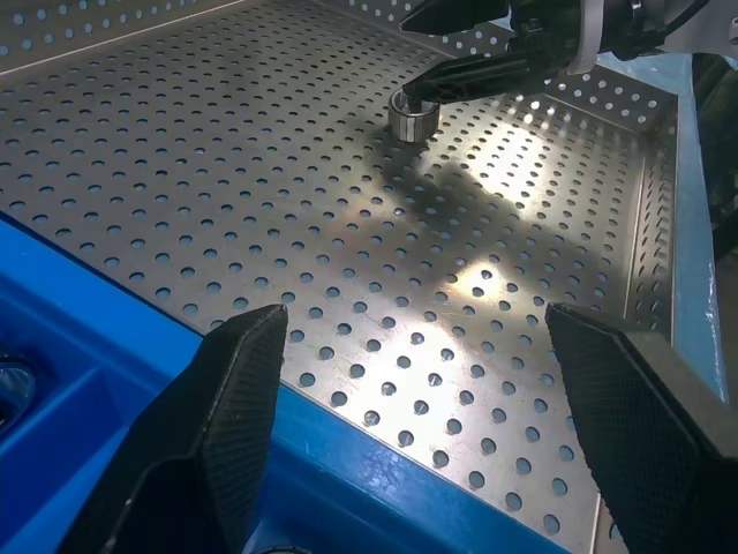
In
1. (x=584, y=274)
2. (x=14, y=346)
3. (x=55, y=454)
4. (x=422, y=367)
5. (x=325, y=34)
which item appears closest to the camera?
(x=55, y=454)

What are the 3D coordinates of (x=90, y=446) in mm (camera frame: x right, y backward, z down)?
(-86, -136, 51)

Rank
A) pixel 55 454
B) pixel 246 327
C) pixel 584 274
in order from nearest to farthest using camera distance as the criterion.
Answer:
pixel 246 327
pixel 55 454
pixel 584 274

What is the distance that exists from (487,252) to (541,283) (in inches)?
1.38

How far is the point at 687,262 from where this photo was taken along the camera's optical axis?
277 millimetres

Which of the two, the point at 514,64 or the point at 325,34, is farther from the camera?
the point at 325,34

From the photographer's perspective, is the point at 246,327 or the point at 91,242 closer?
the point at 246,327

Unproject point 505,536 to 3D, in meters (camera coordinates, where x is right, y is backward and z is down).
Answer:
(0.032, -0.105, 0.060)

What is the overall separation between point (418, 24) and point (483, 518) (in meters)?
0.32

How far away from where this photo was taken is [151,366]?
0.377 feet

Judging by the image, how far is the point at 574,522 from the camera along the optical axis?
166mm

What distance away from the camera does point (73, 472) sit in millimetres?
133

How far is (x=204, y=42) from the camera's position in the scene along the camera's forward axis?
14.29 inches

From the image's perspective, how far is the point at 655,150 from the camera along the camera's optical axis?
37.0 centimetres

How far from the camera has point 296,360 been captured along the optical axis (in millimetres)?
189

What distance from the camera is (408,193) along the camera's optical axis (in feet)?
0.93

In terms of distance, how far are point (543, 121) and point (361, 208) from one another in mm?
221

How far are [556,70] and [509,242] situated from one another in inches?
4.33

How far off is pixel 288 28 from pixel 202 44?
91mm

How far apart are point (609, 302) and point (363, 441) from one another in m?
0.20

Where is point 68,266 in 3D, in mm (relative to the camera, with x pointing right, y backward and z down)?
(-88, -129, -4)

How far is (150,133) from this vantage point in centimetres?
27.1

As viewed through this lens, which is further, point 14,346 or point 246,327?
point 14,346
